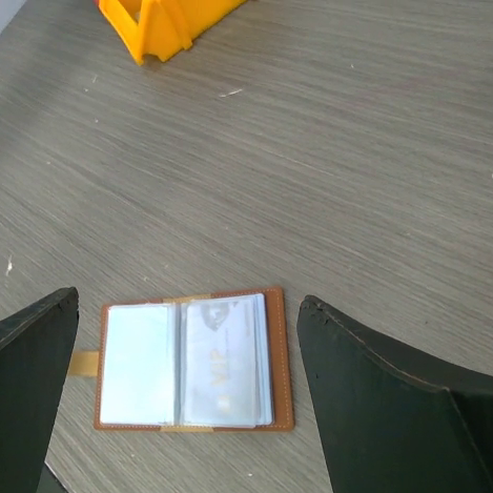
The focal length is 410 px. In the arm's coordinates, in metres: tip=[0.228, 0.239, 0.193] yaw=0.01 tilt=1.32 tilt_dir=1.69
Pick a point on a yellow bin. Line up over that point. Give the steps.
Yellow bin: pixel (160, 28)
Where the gripper would land: (280, 368)
Gap right in the image: about -0.085 m
Gap up in the image: about 0.331 m
Image right, in the arm's axes = (cos(yaw), sin(yaw)) = (cos(0.01), sin(0.01)) = (1.000, 0.010)
Image up, in the arm's axes = (-sin(yaw), cos(yaw)) = (-0.010, 1.000)
Move = gap right * image right + gap up * image up = -0.085 * (1.000, 0.010) + 0.331 * (-0.010, 1.000) = (-0.088, 0.330) m
Target = tip + move = (0.228, 0.239) + (-0.088, 0.330) = (0.140, 0.569) m
Distance to move = sqrt((-0.088)^2 + 0.330^2) = 0.342 m
Lined up to begin with (within 0.02 m)? 0.342 >= 0.02, so no
